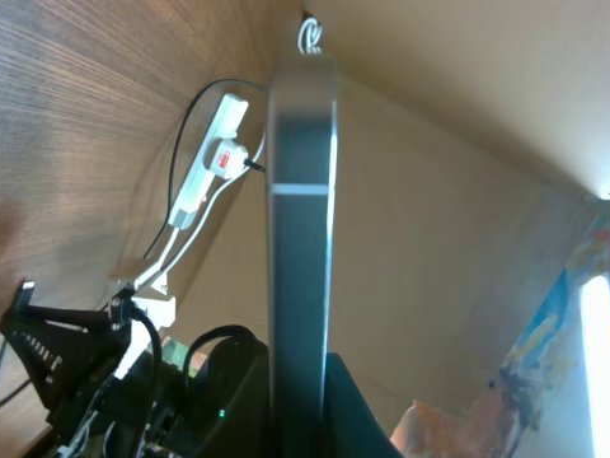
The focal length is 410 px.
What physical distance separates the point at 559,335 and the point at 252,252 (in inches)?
100.59

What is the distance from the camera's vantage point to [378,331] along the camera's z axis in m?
1.038

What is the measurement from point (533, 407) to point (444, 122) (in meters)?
2.595

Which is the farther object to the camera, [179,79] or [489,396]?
[489,396]

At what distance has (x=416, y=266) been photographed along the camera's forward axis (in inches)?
39.75

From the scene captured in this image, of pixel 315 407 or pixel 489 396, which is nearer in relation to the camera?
pixel 315 407

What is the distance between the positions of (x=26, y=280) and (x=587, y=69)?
626mm

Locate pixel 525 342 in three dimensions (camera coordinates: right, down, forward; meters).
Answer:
(1.471, 0.759, 2.758)

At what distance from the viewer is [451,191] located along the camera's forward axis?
0.978 metres

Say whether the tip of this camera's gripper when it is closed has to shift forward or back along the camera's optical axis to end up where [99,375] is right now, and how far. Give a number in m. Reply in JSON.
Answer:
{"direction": "forward", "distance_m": 0.187}

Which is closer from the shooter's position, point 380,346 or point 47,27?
point 47,27

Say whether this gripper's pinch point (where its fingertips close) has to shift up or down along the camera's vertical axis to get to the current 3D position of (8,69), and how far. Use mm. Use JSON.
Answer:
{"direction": "up", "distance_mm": 117}

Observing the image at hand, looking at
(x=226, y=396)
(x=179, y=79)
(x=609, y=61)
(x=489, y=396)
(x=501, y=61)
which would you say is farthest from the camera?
(x=489, y=396)

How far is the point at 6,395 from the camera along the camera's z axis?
1.269ft

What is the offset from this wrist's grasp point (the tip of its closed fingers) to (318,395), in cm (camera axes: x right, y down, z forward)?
(0.5, -0.8, -3.0)

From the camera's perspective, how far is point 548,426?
2695 millimetres

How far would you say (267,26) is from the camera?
563mm

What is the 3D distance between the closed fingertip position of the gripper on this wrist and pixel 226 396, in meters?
0.197

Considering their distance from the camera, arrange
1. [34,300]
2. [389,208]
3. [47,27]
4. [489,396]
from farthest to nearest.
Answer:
[489,396]
[389,208]
[34,300]
[47,27]

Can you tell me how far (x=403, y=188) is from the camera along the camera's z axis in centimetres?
98.1

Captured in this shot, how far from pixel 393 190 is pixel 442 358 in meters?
0.447

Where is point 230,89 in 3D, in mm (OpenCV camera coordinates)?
(-101, -188, 555)

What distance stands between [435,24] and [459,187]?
1.651 feet

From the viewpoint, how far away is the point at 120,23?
0.897ft

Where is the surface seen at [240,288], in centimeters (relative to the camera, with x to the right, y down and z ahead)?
(-16.2, 14.8, 103.3)

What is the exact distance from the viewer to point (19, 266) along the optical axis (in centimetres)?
30.3

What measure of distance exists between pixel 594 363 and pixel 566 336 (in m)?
0.646
